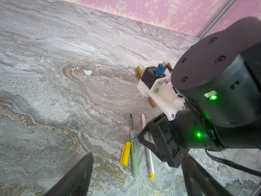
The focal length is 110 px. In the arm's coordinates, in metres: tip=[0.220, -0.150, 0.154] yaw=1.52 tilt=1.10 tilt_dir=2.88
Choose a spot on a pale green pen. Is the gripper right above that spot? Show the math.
Pale green pen: at (133, 152)
Where the gripper would land: (106, 168)
Gap right in the picture ≈ 0.050 m
Gap up in the picture ≈ 0.027 m
Picture right, in the arm's axes = (cos(yaw), sin(yaw)) = (cos(1.52), sin(1.52)) = (0.051, 0.999)
Picture up, in the arm's axes = (-sin(yaw), cos(yaw)) = (-0.999, 0.051)
Move = gap right × picture right + gap up × picture up = 0.050 × (0.051, 0.999) + 0.027 × (-0.999, 0.051) = (-0.024, 0.051) m
New position = tip + move = (0.220, -0.150) + (-0.024, 0.051) = (0.196, -0.099) m
Length of the move = √((-0.024)² + 0.051²) = 0.056 m
Lined up (within 0.02 m)? 0.056 ≥ 0.02, so no
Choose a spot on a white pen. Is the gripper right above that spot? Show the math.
White pen: at (149, 159)
Where the gripper would land: (106, 168)
Gap right in the picture ≈ 0.089 m
Gap up in the picture ≈ 0.017 m
Picture right, in the arm's axes = (cos(yaw), sin(yaw)) = (cos(1.52), sin(1.52)) = (0.051, 0.999)
Picture up, in the arm's axes = (-sin(yaw), cos(yaw)) = (-0.999, 0.051)
Move = gap right × picture right + gap up × picture up = 0.089 × (0.051, 0.999) + 0.017 × (-0.999, 0.051) = (-0.012, 0.090) m
New position = tip + move = (0.220, -0.150) + (-0.012, 0.090) = (0.208, -0.060) m
Length of the move = √((-0.012)² + 0.090²) = 0.091 m
Lined up (within 0.02 m)? 0.091 ≥ 0.02, so no
